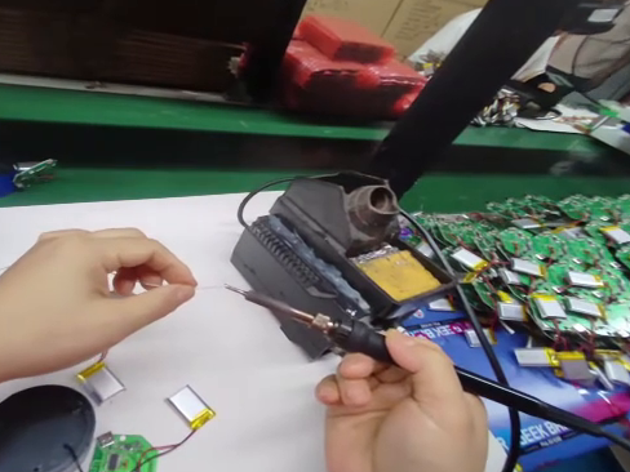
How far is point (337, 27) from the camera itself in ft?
2.427

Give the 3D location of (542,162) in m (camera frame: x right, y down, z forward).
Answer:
(0.638, -0.290, 1.289)

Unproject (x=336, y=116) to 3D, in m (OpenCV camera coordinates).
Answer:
(0.040, -0.311, 0.790)

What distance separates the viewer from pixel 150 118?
59.7 centimetres

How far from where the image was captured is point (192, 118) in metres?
0.634

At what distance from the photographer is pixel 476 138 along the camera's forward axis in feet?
3.470

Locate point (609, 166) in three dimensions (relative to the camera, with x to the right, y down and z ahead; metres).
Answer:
(0.739, -0.247, 1.183)

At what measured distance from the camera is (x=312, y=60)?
0.700 metres

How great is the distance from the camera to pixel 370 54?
76.0cm

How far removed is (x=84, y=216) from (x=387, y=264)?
0.299 meters

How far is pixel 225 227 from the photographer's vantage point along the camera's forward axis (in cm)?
40.7

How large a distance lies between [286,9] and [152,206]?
50.2cm

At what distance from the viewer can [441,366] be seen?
0.735 ft

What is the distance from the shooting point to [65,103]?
0.560 m
